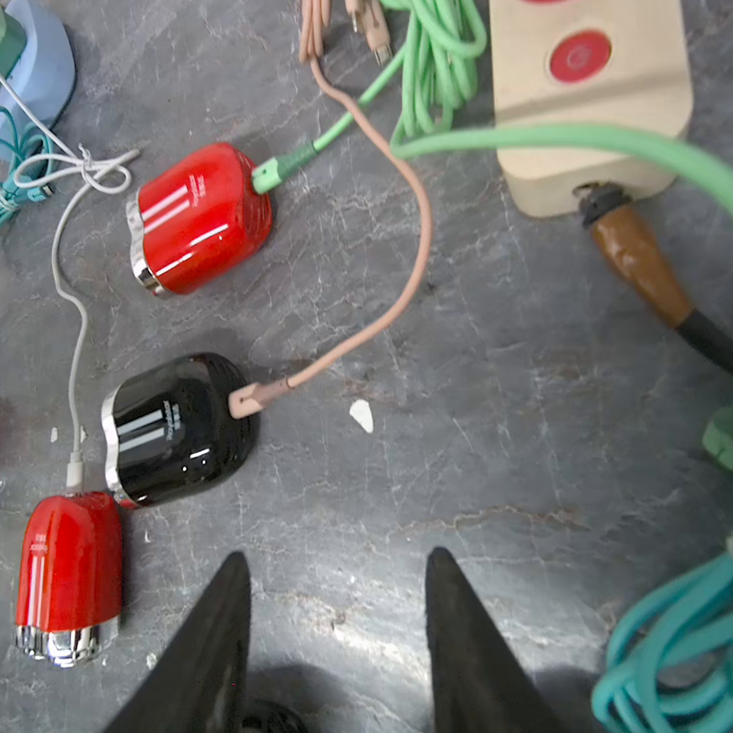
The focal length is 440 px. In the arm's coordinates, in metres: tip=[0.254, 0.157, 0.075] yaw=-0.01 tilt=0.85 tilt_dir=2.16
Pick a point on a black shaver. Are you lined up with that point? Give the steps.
Black shaver: at (176, 429)
Where the gripper would land if lowered straight down: (438, 525)
Offset right in the image: about -0.094 m
Offset up in the image: about 0.029 m
Image right, in the arm's axes = (cos(yaw), sin(yaw)) = (cos(-0.01), sin(-0.01)) = (1.000, -0.010)
Image up, in the arm's axes = (-sin(yaw), cos(yaw)) = (0.010, 1.000)
Move = offset right * image right + offset up * image up = -0.094 * (1.000, -0.010) + 0.029 * (0.010, 1.000) = (-0.094, 0.030) m
New position = tip + move = (0.254, 0.157) + (-0.094, 0.030) = (0.160, 0.187) m
Length of the move = sqrt((-0.094)^2 + 0.030^2) = 0.099 m
Lined up (within 0.02 m)? 0.099 >= 0.02, so no
